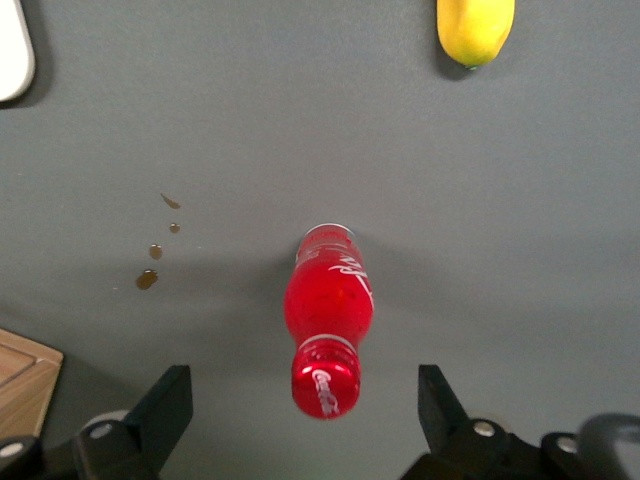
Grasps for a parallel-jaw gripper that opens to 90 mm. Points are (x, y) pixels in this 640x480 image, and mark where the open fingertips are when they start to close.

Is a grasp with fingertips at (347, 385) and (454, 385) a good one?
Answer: No

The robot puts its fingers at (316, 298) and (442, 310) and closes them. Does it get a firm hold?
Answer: No

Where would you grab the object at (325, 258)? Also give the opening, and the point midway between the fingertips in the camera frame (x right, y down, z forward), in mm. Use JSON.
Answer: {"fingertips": [[271, 335], [382, 336]], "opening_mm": 49, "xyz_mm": [1, 42, 172]}

